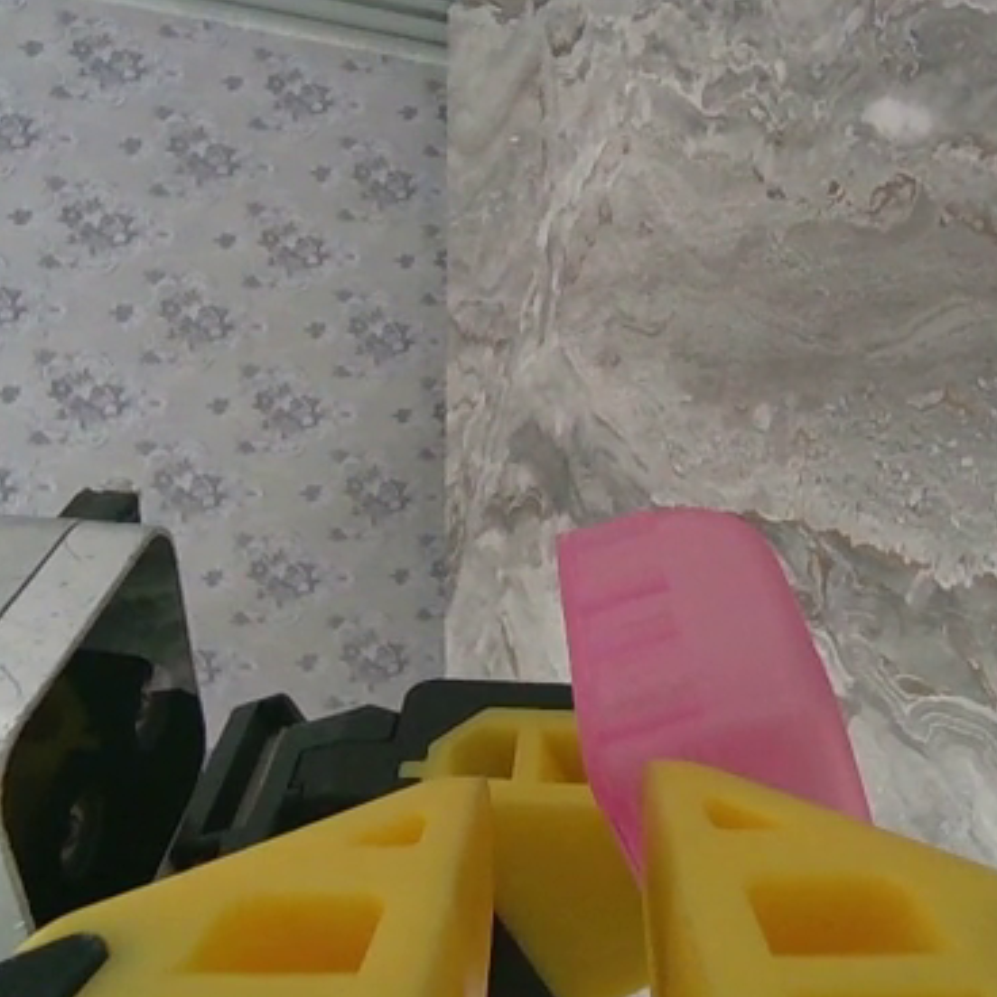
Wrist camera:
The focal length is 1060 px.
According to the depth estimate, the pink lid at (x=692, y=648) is 10.4 cm from the camera.
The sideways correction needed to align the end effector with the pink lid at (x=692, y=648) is 1.3 cm to the right.
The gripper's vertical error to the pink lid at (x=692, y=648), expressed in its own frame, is 0.7 cm up.
